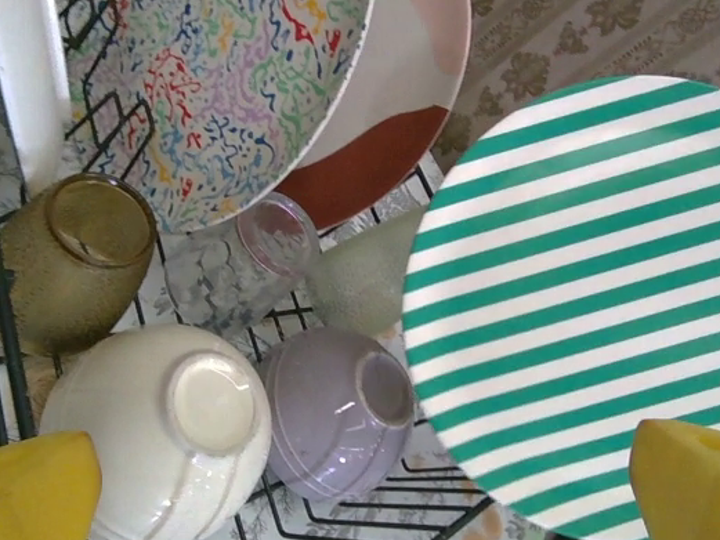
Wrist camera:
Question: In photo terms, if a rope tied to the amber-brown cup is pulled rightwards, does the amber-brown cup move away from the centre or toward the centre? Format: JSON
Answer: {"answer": "toward the centre"}

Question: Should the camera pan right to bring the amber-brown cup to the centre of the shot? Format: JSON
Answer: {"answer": "no"}

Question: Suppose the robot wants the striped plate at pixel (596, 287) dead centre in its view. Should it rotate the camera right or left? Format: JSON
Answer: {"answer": "right"}

